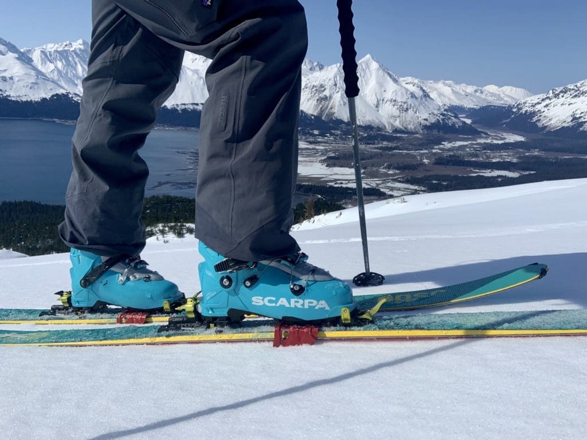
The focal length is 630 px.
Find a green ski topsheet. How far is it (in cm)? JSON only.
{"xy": [458, 289], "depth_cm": 133.8}
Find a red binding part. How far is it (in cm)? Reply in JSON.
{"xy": [294, 335], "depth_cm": 112.2}
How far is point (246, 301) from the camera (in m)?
1.181
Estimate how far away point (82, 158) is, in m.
1.307
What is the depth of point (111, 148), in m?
1.304
